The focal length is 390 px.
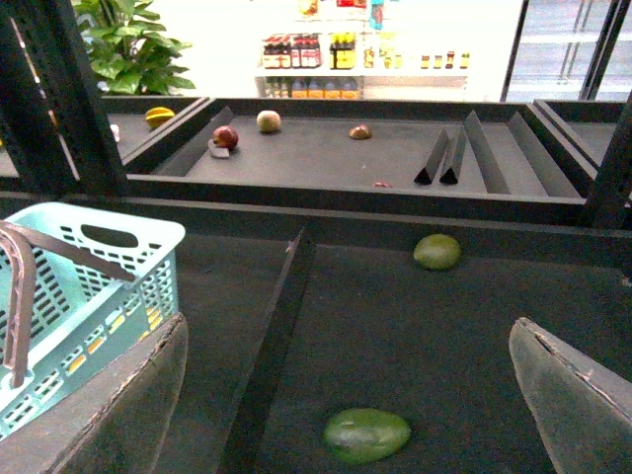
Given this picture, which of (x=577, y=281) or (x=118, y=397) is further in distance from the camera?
(x=577, y=281)

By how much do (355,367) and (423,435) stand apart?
0.134 meters

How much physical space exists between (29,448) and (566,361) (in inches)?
3.84

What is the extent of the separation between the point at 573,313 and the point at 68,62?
1039 millimetres

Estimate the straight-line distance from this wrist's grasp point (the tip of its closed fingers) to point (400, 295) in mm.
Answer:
622

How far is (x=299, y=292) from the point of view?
0.694 m

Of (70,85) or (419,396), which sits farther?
(70,85)

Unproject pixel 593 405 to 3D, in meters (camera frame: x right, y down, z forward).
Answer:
(0.052, 0.031, 0.073)

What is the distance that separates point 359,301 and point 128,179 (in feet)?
2.043

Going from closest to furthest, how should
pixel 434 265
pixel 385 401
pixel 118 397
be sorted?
pixel 118 397, pixel 385 401, pixel 434 265

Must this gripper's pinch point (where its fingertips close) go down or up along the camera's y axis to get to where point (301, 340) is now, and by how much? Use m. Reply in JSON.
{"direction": "down", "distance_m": 0.134}

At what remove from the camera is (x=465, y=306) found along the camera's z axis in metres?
0.672

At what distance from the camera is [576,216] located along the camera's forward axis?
2.523ft

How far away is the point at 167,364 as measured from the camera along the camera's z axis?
0.280 ft

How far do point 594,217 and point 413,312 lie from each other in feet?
1.379

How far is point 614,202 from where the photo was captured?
731 millimetres

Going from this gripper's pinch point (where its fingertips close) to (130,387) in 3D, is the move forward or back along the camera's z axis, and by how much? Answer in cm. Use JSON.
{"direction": "back", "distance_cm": 2.8}

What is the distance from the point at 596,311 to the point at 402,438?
44.0 cm

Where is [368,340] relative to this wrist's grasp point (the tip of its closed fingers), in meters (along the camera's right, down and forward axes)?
(0.075, 0.133, 0.521)

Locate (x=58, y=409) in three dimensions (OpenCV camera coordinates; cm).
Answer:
(-4.4, 2.9, 6.6)

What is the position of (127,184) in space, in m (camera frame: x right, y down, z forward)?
(-0.444, -0.136, 0.922)

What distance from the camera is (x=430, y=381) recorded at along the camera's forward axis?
54.8 centimetres

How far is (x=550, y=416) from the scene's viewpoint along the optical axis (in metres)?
0.085

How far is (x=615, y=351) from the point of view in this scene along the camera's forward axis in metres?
0.585

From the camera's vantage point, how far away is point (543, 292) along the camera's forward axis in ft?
2.276

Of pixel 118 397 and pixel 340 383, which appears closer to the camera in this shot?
pixel 118 397

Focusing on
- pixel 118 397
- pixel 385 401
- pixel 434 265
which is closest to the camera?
pixel 118 397
